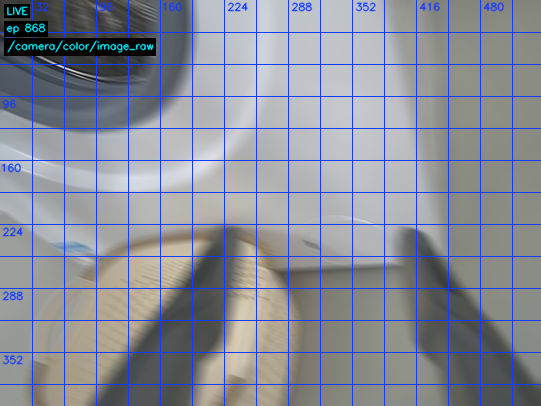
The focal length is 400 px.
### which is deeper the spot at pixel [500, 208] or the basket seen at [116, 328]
the basket seen at [116, 328]

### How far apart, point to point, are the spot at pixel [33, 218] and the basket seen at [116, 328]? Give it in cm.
19.3 cm

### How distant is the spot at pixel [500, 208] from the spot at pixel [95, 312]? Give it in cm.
53.2 cm

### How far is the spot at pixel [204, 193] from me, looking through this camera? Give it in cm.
44.7 cm

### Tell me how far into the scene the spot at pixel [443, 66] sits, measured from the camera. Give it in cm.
69.4 cm

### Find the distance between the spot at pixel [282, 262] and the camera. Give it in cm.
52.4 cm

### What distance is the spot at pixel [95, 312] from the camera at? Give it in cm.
54.2 cm

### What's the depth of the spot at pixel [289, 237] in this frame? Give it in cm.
47.8 cm

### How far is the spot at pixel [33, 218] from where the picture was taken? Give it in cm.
58.1 cm

